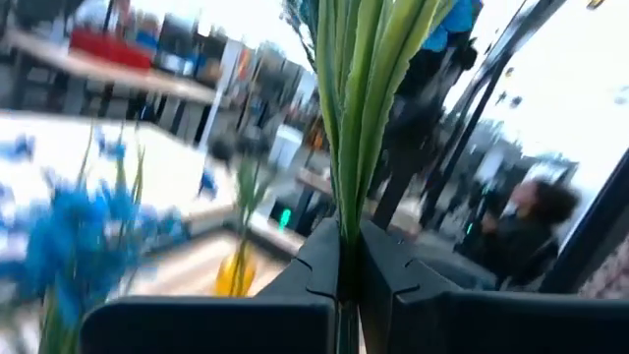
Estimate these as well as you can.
Is the yellow vase at <234, 273> more distant from the camera than 25 cm? True or false? true
Camera-to-point at <174, 175> range? Measure in cm. Round it. Leave out the unit. 109
So how far away from us is the point at <33, 199> in this picture? Measure in cm. Round it. Leave out the unit. 67
Can you measure the point at <366, 244> to the yellow vase at <234, 273>? Measure in cm. Round it. Leave out the unit. 53
Find the depth of the point at <532, 117>. Measure in cm. Round it. Leave out the unit. 329
How far from the camera would you say the point at <173, 127> is? Measure in cm. Round it. Leave out the unit. 361
Between the point at <85, 49> and the point at <366, 244>, which is nearer the lens? point at <366, 244>
